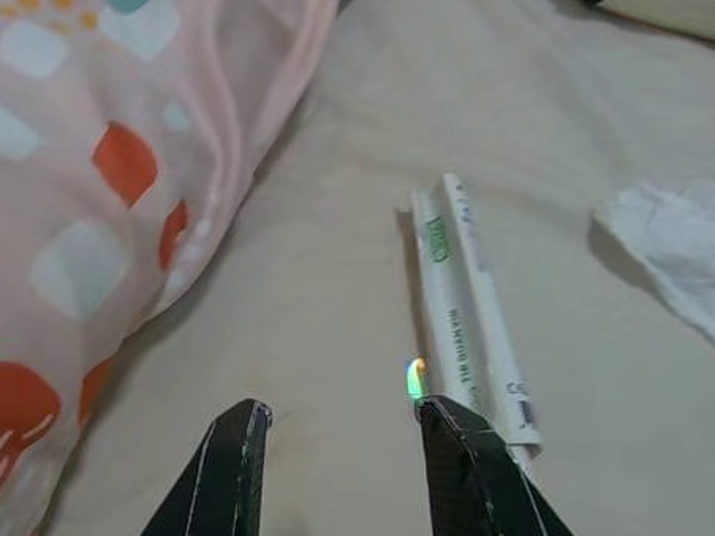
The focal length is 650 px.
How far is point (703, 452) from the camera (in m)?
0.23
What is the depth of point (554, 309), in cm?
27.2
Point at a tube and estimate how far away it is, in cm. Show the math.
Pixel: (469, 315)
Endpoints: (424, 334), (502, 309)
Size in the image = √((502 − 424)² + (334 − 309)²) = 82 px
Physical size ≈ 3.1 cm
Depth = focal length × physical size / size in the image = 650 × 3.1 / 82 = 24.6 cm
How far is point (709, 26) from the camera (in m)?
0.40
